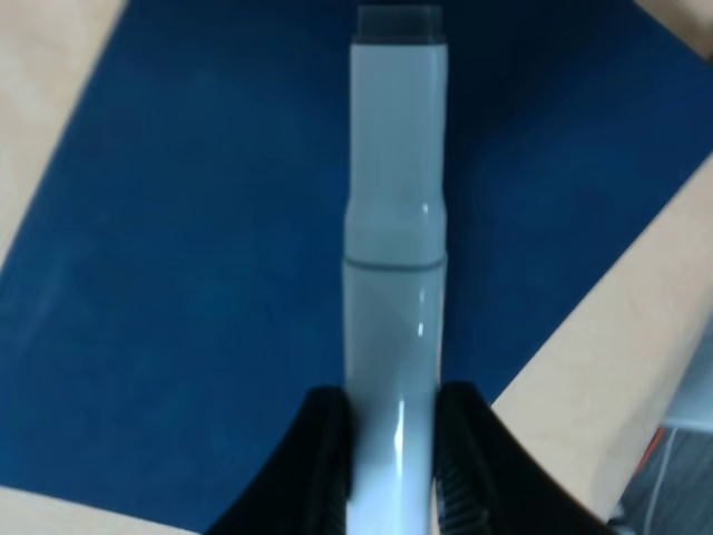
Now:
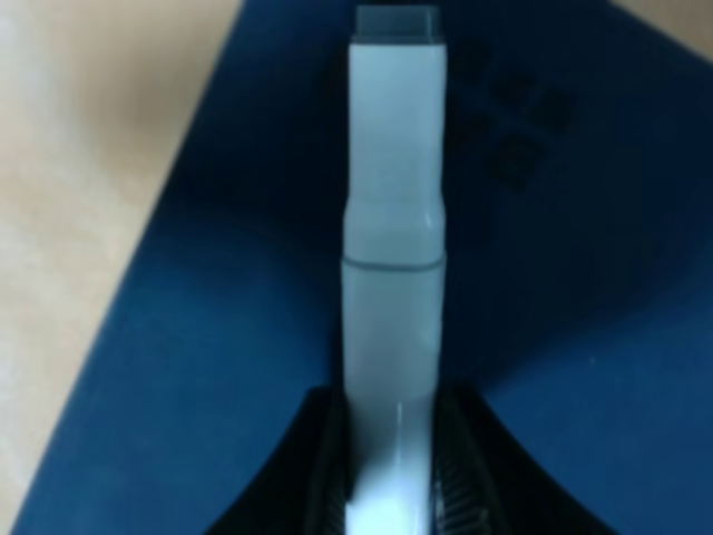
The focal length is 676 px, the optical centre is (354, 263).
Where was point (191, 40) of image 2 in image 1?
out of view
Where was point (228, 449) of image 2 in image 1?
[178, 233]
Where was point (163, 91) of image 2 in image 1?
out of view
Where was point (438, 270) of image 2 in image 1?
on the gripper
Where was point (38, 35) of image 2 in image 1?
out of view
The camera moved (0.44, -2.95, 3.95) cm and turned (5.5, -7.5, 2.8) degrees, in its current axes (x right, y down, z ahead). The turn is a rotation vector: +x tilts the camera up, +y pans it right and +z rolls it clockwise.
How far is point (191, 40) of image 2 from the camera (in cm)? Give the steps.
In image 1: out of view, so can't triangulate
Estimated depth ≈ 12.7 cm
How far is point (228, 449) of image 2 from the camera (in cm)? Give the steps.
In image 1: (178, 233)
Lens distortion: small
Without the rotation = (178, 233) rotated by (-5.5, 7.5, -2.8) degrees = (270, 304)
Parallax in y = 304 - 449 = -145 px
Pixels from centre = 304 - 263 = 41 px
Depth = (focal length · move down - pixels from centre · move ahead) / parallax = (676 · (-2.95) - 41 · 3.95) / (-145) = (-1994.2 - 161.95) / (-145) = -2156.15 / (-145) = 14.9 cm
